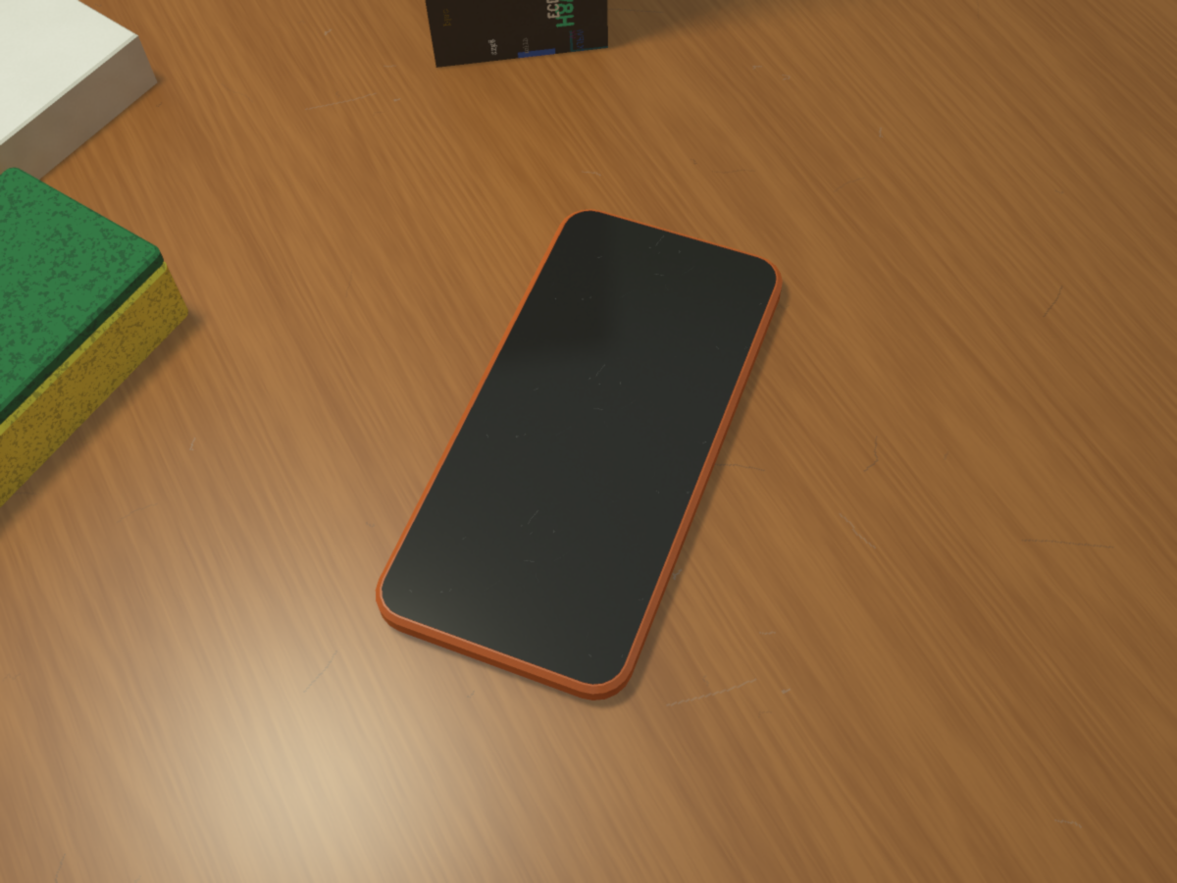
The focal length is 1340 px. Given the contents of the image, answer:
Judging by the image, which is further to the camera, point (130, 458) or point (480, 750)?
point (130, 458)

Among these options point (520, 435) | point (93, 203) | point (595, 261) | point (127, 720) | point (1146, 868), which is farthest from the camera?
point (93, 203)

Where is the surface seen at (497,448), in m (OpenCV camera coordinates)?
(-0.026, 0.002, 0.384)

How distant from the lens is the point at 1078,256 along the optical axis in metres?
0.424

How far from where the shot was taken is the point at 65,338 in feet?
1.237

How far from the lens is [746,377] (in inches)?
15.61

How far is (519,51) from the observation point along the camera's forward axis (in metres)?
0.471

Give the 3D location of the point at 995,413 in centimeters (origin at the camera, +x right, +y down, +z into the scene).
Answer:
(12.0, -0.8, 39.5)

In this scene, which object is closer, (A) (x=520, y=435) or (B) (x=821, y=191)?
(A) (x=520, y=435)

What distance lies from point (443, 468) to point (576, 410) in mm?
42

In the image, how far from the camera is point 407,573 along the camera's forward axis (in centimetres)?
36.5

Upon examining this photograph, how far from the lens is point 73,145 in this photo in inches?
17.91

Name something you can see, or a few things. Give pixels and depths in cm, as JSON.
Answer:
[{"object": "phone", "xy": [583, 455], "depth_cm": 38.2}]

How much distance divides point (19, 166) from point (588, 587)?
9.51 inches

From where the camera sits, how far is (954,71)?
18.35 inches

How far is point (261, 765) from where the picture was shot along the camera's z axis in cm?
34.7

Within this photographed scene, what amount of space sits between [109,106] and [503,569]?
0.227 meters

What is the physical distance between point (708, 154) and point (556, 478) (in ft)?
0.451
